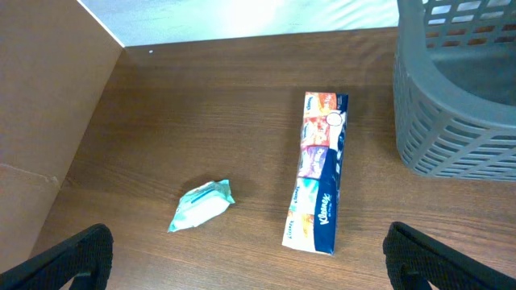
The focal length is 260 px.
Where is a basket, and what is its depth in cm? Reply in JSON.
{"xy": [455, 51], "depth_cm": 44.3}
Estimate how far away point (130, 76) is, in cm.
71.1
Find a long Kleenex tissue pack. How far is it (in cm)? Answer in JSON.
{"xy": [310, 226], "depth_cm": 38.2}
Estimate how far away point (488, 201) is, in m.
0.382
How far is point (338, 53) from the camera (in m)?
0.557
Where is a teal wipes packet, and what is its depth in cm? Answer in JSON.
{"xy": [206, 200], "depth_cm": 45.0}
